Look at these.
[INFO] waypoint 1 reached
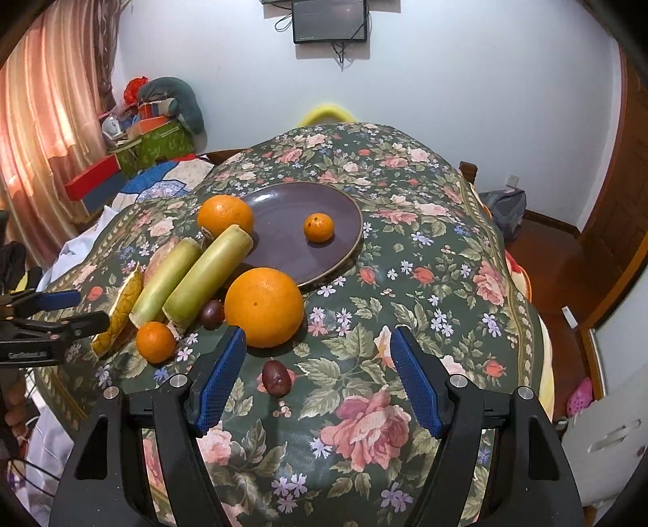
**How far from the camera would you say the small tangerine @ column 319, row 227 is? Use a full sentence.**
The range from the camera to the small tangerine @ column 319, row 227 is 26.2 cm.

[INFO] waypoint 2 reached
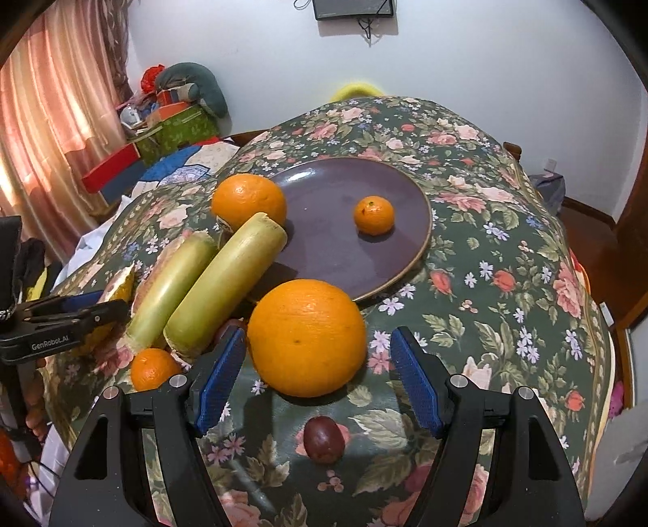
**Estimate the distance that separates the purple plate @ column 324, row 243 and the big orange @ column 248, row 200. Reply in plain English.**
Straight-line distance, the purple plate @ column 324, row 243 to the big orange @ column 248, row 200: 7.3 cm.

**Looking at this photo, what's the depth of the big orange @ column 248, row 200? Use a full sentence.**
Seen from the camera, the big orange @ column 248, row 200 lies at a depth of 18.4 cm.

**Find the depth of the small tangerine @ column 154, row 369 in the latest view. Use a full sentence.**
The small tangerine @ column 154, row 369 in the latest view sits 12.0 cm from the camera.

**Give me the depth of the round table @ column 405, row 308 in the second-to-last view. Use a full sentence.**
Along the camera's viewing axis, the round table @ column 405, row 308 in the second-to-last view is 21.3 cm out.

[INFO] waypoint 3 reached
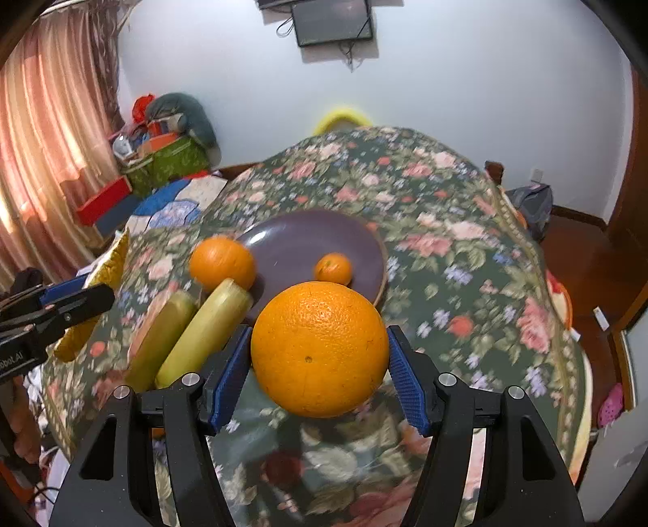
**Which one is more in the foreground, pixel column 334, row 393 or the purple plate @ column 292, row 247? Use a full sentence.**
Between pixel column 334, row 393 and the purple plate @ column 292, row 247, the lens is nearest to pixel column 334, row 393.

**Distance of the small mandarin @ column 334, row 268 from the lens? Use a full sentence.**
The distance between the camera and the small mandarin @ column 334, row 268 comes out to 21.3 cm.

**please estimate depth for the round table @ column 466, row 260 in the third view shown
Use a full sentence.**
The round table @ column 466, row 260 in the third view shown has a depth from the camera of 23.4 cm.

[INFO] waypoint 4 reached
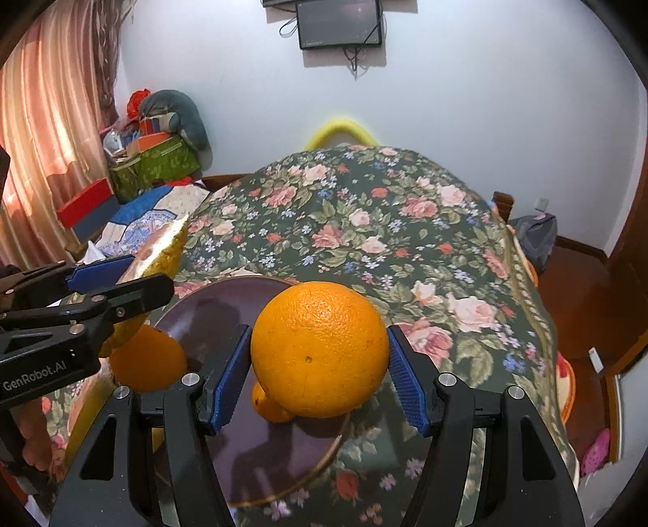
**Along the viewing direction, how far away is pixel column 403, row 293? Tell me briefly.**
The scene depth at pixel column 403, row 293 is 25.4 cm.

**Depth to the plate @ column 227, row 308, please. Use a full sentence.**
From the viewpoint of this photo, the plate @ column 227, row 308 is 21.5 cm away.

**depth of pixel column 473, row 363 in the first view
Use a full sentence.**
The distance between the camera and pixel column 473, row 363 in the first view comes out to 17.9 cm.

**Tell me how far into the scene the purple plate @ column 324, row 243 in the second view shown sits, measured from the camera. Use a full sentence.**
Seen from the camera, the purple plate @ column 324, row 243 in the second view shown lies at a depth of 21.3 cm.

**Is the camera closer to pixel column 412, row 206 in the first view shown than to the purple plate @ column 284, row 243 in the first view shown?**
No.

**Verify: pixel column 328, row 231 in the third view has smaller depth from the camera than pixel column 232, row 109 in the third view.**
Yes.

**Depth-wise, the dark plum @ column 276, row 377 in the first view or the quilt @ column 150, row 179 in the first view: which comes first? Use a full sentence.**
Comparing how far the dark plum @ column 276, row 377 in the first view and the quilt @ column 150, row 179 in the first view are from the camera, the nearer is the dark plum.

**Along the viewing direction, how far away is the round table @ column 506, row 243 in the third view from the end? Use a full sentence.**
From where the picture was taken, the round table @ column 506, row 243 in the third view from the end is about 18.4 cm away.

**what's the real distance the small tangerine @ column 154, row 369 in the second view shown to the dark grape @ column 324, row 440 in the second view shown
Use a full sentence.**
The direct distance between the small tangerine @ column 154, row 369 in the second view shown and the dark grape @ column 324, row 440 in the second view shown works out to 10.6 cm.

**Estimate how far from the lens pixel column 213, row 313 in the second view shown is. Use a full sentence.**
The distance between the camera and pixel column 213, row 313 in the second view shown comes out to 14.7 cm.

